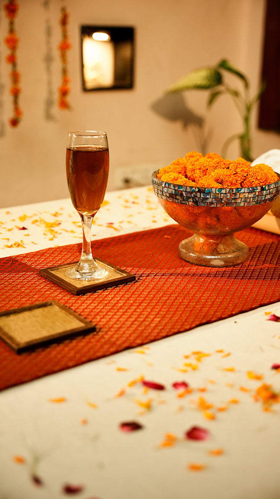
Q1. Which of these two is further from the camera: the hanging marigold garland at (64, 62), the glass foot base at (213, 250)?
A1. the hanging marigold garland

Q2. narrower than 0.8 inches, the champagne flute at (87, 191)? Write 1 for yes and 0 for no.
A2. 0

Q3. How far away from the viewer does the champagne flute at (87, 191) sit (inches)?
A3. 37 inches

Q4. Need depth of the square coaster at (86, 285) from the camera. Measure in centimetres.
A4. 92 centimetres

